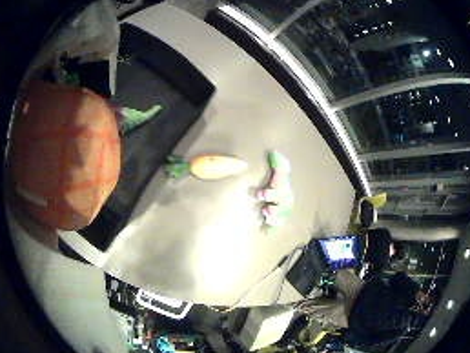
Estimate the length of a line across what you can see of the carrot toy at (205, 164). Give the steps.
Real size ≈ 6.2 cm
Endpoints: (205, 155), (205, 179)
Apparent size = 179 - 155 = 24 px
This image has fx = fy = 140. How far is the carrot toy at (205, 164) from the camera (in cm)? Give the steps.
Depth = focal length · real size / apparent size = 140 · 6.2 / 24 = 36.2 cm
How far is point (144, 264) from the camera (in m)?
0.270
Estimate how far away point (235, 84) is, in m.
0.448
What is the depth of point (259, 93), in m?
0.505
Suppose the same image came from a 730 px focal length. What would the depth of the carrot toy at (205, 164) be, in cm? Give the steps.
Depth = focal length · real size / apparent size = 730 · 6.2 / 24 = 188.6 cm
